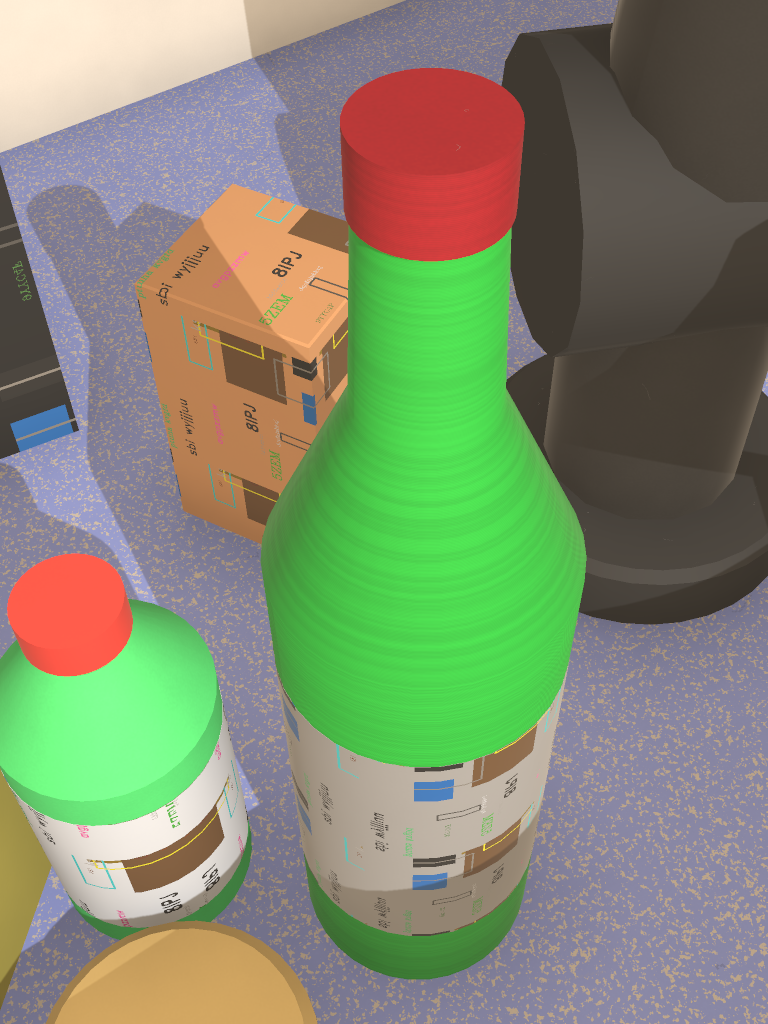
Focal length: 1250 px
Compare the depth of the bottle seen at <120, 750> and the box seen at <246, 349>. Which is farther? box
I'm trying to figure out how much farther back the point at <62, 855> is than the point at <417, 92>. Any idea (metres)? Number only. 0.167
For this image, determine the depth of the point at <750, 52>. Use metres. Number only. 0.317
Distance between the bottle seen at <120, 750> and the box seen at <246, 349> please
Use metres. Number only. 0.158
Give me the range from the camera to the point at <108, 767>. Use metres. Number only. 0.336
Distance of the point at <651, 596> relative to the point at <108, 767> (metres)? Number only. 0.231
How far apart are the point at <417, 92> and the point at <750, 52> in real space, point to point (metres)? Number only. 0.148
